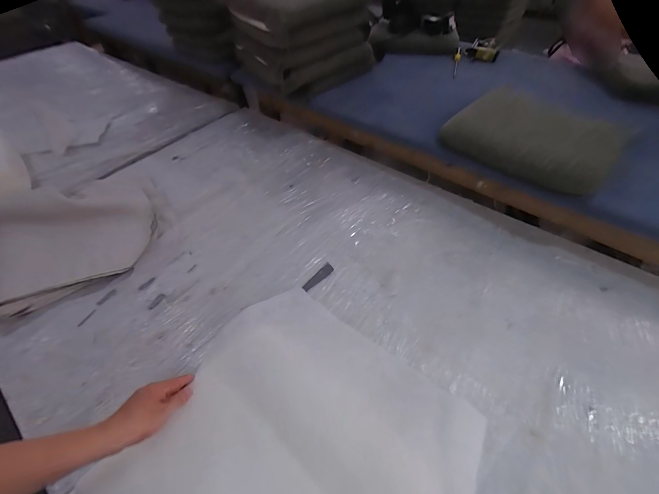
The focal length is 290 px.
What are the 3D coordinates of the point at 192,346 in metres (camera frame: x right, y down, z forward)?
(-0.324, 0.237, 0.679)

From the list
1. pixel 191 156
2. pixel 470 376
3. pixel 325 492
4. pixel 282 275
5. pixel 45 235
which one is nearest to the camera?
pixel 325 492

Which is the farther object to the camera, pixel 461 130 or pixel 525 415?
pixel 461 130

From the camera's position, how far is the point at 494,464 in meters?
0.516

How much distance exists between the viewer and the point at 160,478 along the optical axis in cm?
48.0

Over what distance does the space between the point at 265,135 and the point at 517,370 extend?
1207 mm

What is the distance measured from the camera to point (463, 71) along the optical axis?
49.19 inches

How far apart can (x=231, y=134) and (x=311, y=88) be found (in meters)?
0.394

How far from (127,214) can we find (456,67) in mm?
1418

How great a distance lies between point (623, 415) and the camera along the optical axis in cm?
54.9

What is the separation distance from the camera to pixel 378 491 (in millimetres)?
441

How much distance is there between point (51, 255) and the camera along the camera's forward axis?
0.919 metres

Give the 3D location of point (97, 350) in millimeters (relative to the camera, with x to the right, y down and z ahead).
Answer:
(-572, 256, 705)

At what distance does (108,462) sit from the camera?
1.613ft

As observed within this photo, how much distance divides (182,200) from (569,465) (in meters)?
1.198

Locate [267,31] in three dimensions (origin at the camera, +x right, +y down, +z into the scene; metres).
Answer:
(-0.217, -0.758, 1.003)

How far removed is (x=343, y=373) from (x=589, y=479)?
45.4cm

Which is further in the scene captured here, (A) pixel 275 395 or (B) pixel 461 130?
(B) pixel 461 130

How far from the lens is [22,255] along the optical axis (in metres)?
0.913

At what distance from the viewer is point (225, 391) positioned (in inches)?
21.82

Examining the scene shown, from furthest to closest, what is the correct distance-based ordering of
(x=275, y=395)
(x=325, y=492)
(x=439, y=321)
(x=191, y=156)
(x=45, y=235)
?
(x=191, y=156), (x=45, y=235), (x=439, y=321), (x=275, y=395), (x=325, y=492)

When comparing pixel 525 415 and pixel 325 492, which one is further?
pixel 525 415

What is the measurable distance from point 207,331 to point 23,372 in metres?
0.433
